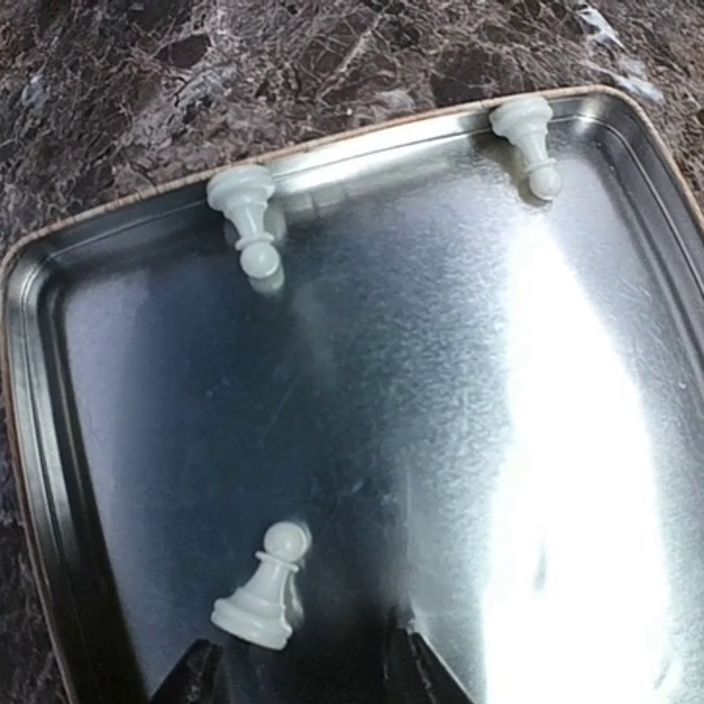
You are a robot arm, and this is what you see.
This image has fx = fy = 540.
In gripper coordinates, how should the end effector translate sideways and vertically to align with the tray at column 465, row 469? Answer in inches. Right 1.3 inches, up 1.0 inches.
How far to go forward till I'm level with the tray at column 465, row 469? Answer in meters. 0.027 meters.
